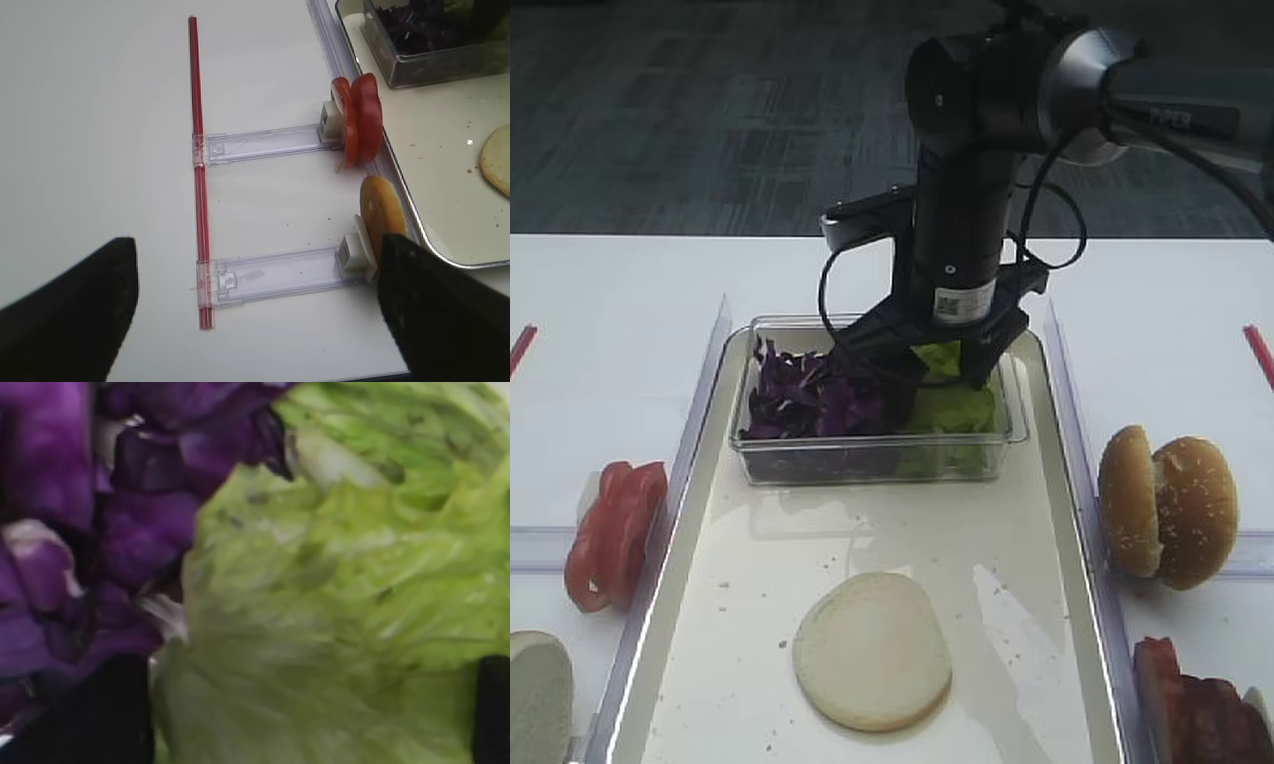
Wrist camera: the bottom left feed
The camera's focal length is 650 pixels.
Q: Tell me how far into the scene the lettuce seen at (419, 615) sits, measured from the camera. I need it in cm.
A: 11.0 cm
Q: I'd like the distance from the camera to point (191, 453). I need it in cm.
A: 11.8 cm
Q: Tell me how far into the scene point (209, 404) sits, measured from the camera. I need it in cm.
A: 11.4 cm
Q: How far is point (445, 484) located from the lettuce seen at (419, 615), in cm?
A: 2.7 cm
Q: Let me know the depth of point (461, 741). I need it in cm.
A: 12.4 cm
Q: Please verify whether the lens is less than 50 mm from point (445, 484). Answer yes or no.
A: no
